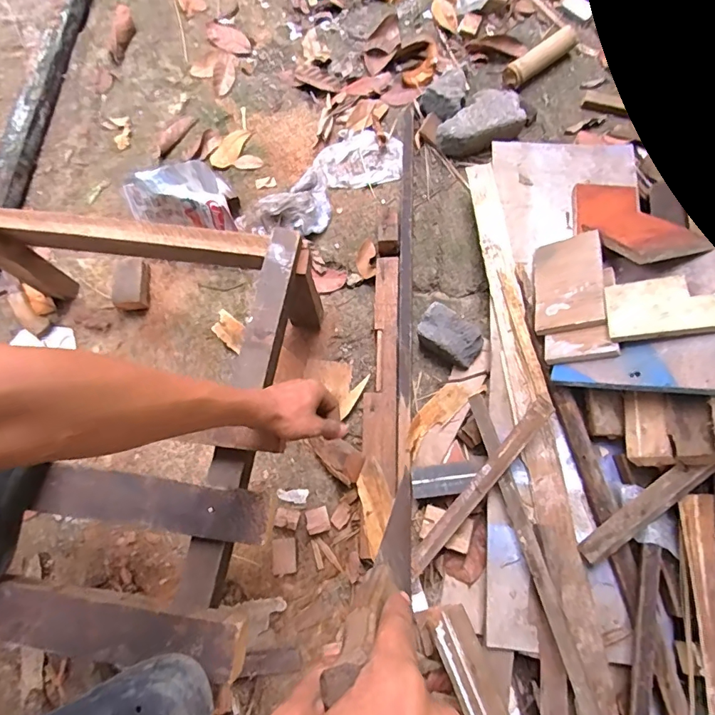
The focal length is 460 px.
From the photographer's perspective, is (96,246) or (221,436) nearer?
(221,436)

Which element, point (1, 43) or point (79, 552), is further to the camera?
point (1, 43)

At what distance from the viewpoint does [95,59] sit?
1123mm

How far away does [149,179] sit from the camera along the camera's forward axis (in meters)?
0.940

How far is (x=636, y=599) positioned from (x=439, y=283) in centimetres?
62.9

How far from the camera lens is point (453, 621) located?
692 mm

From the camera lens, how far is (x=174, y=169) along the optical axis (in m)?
0.957

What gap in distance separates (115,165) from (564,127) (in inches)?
40.58

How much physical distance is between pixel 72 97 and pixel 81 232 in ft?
2.030

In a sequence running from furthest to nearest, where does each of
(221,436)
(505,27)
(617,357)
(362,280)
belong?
(505,27) > (362,280) > (617,357) > (221,436)

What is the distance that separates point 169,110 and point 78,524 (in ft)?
3.044

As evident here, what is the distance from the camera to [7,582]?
0.537 m

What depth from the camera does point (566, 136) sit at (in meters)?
1.023

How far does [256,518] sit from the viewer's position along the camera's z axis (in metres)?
0.546

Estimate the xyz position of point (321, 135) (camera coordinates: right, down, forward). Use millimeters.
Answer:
(-82, -507, 1049)

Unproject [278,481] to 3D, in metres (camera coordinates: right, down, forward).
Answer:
(-0.147, 0.232, 0.858)

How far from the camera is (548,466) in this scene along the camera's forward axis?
0.763 m

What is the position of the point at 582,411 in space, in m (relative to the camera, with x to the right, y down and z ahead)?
(0.382, 0.091, 0.780)

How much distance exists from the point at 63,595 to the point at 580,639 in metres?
0.707

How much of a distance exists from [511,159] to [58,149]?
102.0 cm

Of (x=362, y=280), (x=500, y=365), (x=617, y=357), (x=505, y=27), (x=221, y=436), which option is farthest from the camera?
(x=505, y=27)

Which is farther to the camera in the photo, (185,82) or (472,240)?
(185,82)

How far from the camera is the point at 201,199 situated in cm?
87.9
